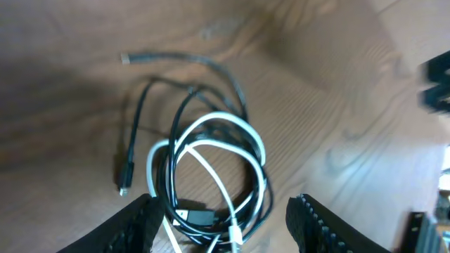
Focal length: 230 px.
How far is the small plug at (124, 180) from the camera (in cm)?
18.3
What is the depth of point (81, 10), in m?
0.21
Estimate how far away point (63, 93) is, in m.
0.18
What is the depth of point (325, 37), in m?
0.42
